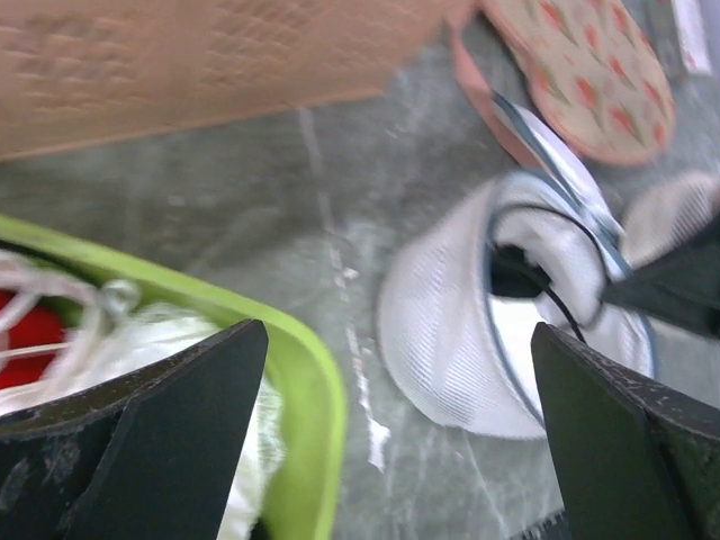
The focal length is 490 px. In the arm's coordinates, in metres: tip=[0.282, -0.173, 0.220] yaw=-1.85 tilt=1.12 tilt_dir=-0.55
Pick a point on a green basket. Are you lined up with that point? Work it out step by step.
Green basket: pixel (300, 371)
Where the gripper would land if lowered straight down: (284, 338)
Offset right in the picture ≈ 0.018 m
Offset up in the picture ≈ -0.020 m
Picture right, in the arm's axes = (cos(yaw), sin(yaw)) = (cos(-1.85), sin(-1.85)) = (-0.276, -0.961)
Picture up, in the arm's axes = (-sin(yaw), cos(yaw)) = (0.961, -0.276)
Move = offset right · picture right + offset up · picture up = 0.018 · (-0.276, -0.961) + (-0.020) · (0.961, -0.276) = (-0.024, -0.012) m
Target = tip + move = (0.282, -0.173) + (-0.024, -0.012) = (0.258, -0.185) m
Length of the move = √((-0.024)² + (-0.012)²) = 0.027 m
Lined up (within 0.02 m)? 0.027 ≥ 0.02, so no
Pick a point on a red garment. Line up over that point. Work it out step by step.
Red garment: pixel (38, 329)
Where the gripper would land if lowered straight down: (284, 338)
Offset right in the picture ≈ -0.115 m
Offset up in the picture ≈ 0.001 m
Picture right, in the arm's axes = (cos(yaw), sin(yaw)) = (cos(-1.85), sin(-1.85)) = (-0.276, -0.961)
Picture up, in the arm's axes = (-sin(yaw), cos(yaw)) = (0.961, -0.276)
Move = offset right · picture right + offset up · picture up = -0.115 · (-0.276, -0.961) + 0.001 · (0.961, -0.276) = (0.033, 0.110) m
Target = tip + move = (0.282, -0.173) + (0.033, 0.110) = (0.315, -0.063) m
Length of the move = √(0.033² + 0.110²) = 0.115 m
Already lined up (within 0.02 m)? 0.115 ≥ 0.02, so no
